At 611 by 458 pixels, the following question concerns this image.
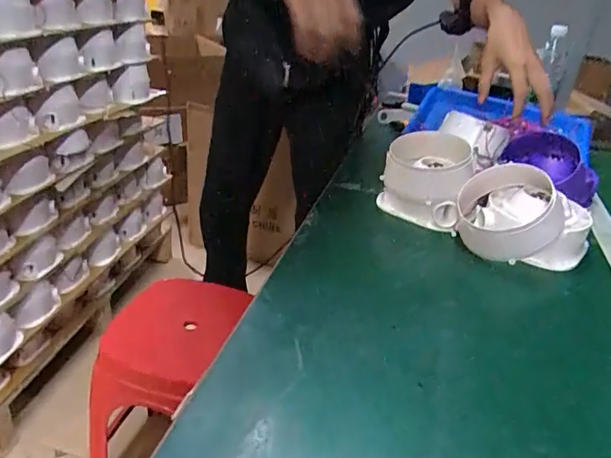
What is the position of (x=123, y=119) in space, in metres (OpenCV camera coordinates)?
(-0.508, -0.307, 1.413)

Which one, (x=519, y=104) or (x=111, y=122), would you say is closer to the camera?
(x=519, y=104)

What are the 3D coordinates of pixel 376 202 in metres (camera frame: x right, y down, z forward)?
(0.105, -0.038, 0.739)

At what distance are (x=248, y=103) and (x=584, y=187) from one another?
0.559 meters

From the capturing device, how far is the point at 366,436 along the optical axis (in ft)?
1.251

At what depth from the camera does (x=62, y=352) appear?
52.07 inches

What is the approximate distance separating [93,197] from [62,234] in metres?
0.153

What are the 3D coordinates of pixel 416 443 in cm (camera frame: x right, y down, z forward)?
(8.4, 16.2, 38.2)

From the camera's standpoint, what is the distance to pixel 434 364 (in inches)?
17.62

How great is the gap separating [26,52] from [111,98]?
264 mm

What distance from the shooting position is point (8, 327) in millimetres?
1186

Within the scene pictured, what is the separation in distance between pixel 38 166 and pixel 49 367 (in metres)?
0.518

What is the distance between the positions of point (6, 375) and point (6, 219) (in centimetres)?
38.1

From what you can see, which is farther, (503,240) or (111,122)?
(111,122)

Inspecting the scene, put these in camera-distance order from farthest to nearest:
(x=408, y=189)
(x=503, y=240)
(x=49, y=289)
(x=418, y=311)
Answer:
(x=49, y=289)
(x=408, y=189)
(x=503, y=240)
(x=418, y=311)

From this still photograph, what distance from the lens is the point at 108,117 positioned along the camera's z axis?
1.359m

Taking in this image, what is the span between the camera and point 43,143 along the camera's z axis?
121.1 cm

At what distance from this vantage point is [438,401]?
0.416 m

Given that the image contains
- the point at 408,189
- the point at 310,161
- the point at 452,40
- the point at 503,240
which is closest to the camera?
the point at 503,240

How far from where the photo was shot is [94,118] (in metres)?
1.360

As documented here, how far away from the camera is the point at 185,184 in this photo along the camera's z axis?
192.1 cm

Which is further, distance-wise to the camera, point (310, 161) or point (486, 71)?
point (310, 161)

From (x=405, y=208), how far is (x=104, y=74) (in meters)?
1.027
